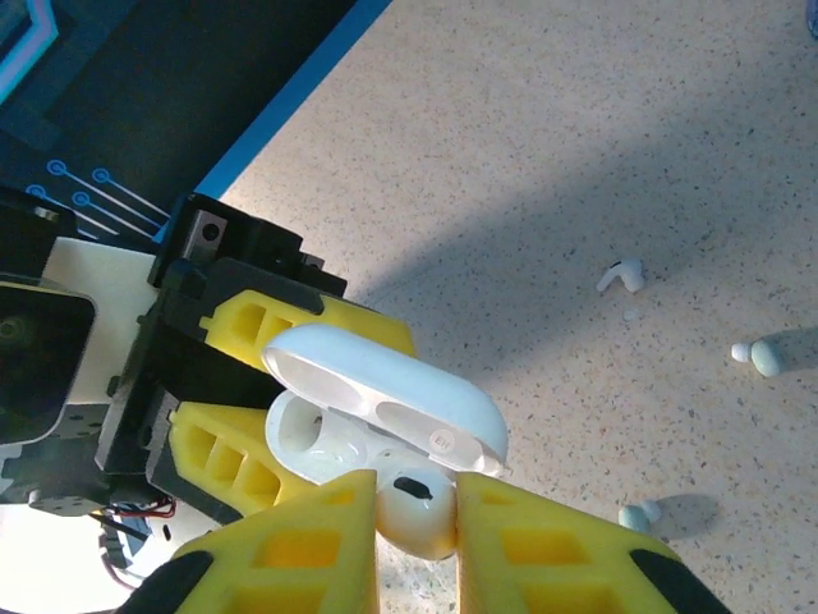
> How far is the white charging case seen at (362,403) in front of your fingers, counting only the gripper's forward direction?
around 2.1 cm
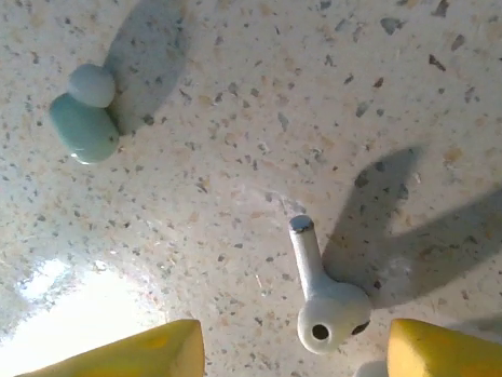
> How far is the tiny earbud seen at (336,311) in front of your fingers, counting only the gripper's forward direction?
around 0.7 cm
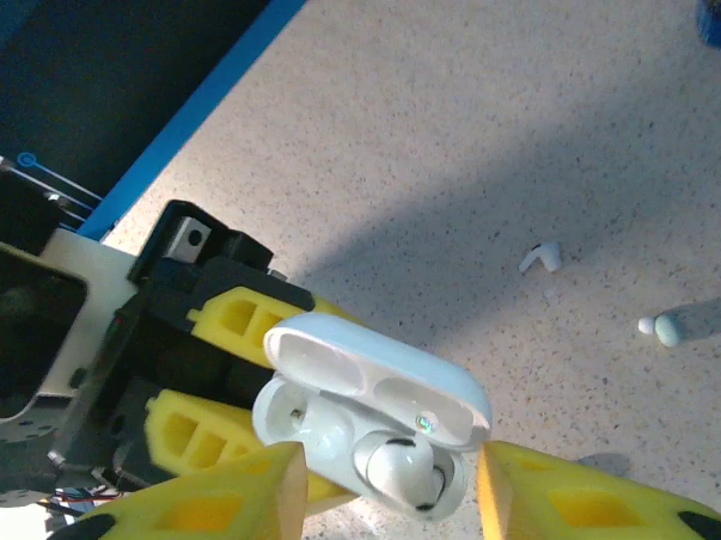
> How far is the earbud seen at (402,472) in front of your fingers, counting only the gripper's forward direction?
around 1.3 cm
